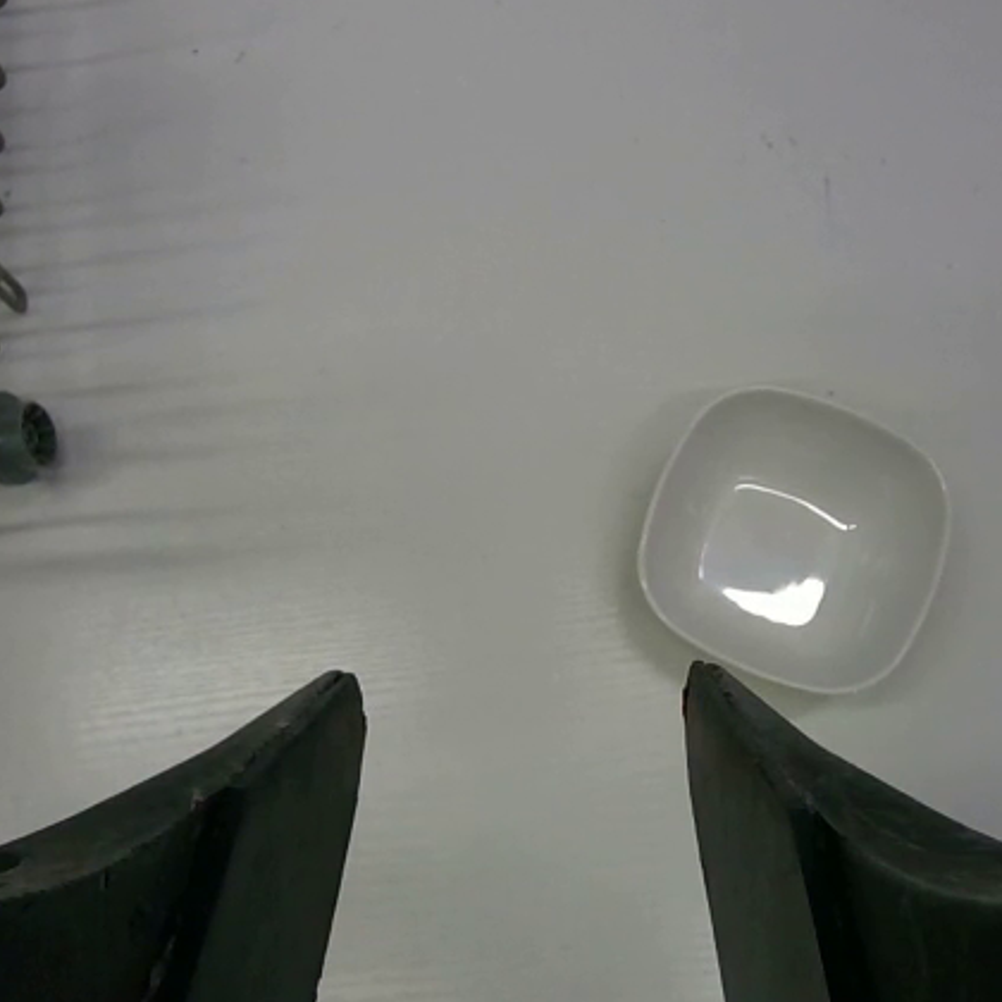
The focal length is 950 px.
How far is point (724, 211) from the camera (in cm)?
40.4
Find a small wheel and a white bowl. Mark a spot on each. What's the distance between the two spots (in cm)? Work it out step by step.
Small wheel: at (13, 437), depth ≈ 34.7 cm
White bowl: at (798, 521), depth ≈ 37.8 cm
Gap in the image plane ≈ 30.0 cm
Depth gap = 37.8 − 34.7 = 3.1 cm
Straight-line distance = √(gap in the image plane² + depth gap²) = √(30.0² + 3.1²) = 30.2 cm
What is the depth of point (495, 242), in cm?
40.1
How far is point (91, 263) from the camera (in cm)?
39.9
